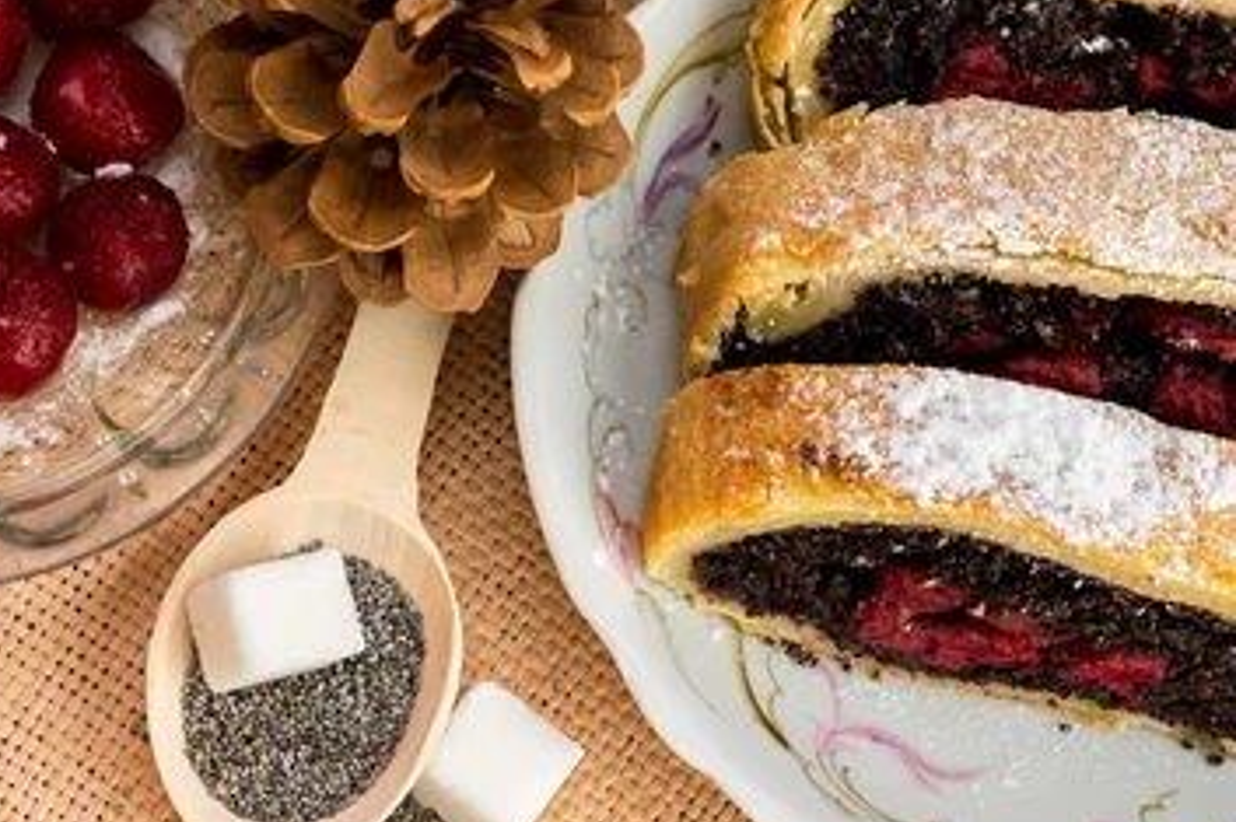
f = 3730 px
1. 1.7 inches: is the white sugar cube seen at column 274, row 620 wider than that? True or false?
false
